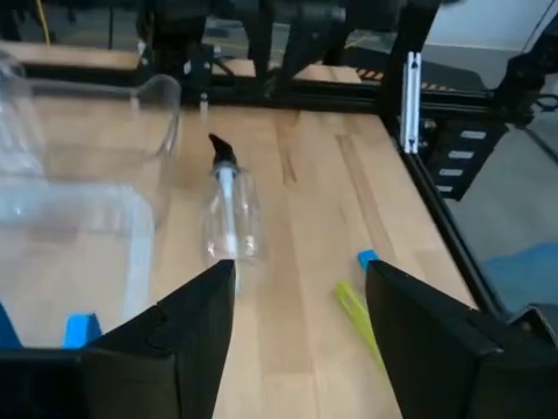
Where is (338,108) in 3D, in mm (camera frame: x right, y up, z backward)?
(101, 170, -644)

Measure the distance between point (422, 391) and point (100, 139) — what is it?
536 millimetres

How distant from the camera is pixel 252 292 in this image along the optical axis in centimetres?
37.3

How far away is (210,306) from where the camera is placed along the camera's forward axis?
0.251 ft

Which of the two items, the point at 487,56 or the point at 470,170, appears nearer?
the point at 470,170

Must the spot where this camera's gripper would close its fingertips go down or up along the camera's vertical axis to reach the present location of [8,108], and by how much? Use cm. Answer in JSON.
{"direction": "up", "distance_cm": 11.7}

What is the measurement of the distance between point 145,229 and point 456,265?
0.36 meters

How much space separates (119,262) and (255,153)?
24.5 centimetres

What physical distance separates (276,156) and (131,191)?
1.030ft

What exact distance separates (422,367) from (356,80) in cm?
71.4

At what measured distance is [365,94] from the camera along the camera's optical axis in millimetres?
666

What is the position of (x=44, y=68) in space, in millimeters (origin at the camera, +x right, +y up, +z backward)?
(-394, 237, -616)

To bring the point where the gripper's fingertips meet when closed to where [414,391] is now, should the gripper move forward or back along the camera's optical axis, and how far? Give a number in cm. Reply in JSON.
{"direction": "back", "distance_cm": 3.1}

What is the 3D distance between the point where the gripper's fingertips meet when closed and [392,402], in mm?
266

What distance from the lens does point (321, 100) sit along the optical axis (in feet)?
2.09

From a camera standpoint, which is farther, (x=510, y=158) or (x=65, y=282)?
(x=510, y=158)

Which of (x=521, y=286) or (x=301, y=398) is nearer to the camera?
(x=301, y=398)

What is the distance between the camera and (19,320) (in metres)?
0.32

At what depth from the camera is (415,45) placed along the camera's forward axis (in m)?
0.57

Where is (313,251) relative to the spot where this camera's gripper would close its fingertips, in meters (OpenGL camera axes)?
(0.031, -0.027, -0.311)

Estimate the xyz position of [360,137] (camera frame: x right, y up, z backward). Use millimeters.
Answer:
(129, 113, -603)

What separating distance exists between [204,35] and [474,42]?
10.291 ft

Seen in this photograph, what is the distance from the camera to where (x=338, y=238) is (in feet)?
1.45

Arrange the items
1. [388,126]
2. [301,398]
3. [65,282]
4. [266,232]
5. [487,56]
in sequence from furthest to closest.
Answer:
1. [487,56]
2. [388,126]
3. [266,232]
4. [65,282]
5. [301,398]

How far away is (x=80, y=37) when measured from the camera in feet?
8.36

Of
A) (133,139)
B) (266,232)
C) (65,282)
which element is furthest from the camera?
(133,139)

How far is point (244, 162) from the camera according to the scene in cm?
51.8
